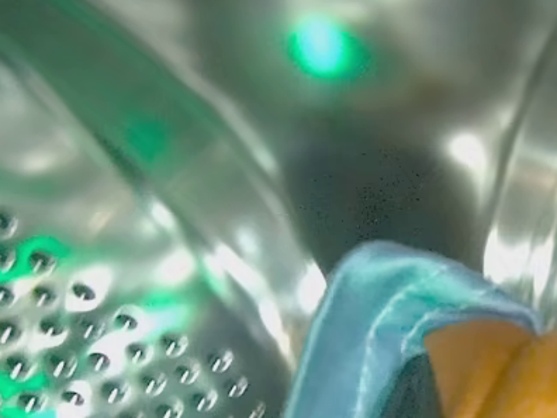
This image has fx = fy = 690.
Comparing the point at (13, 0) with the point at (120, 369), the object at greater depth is the point at (120, 369).
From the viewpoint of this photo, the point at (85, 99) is 266 millimetres away.
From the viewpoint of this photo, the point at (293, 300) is 278 millimetres away.
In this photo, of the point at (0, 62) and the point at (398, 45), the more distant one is the point at (0, 62).
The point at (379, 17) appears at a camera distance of 233 millimetres.
